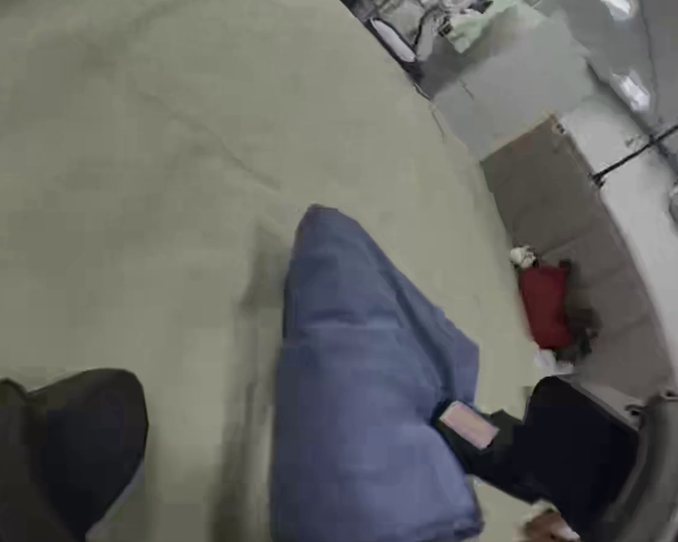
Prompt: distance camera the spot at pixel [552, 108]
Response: 269.1 cm

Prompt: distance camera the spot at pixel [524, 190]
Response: 102.9 cm

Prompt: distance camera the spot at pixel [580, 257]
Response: 83.8 cm

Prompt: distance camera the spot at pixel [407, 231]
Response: 31.9 cm

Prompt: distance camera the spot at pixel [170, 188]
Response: 13.4 cm

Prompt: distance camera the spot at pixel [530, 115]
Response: 279.9 cm

